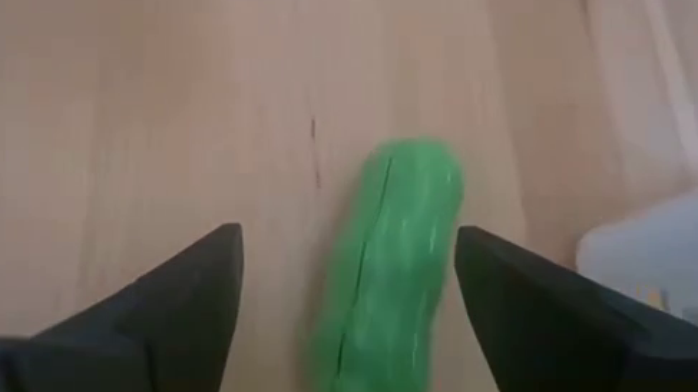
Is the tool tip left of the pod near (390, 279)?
Yep
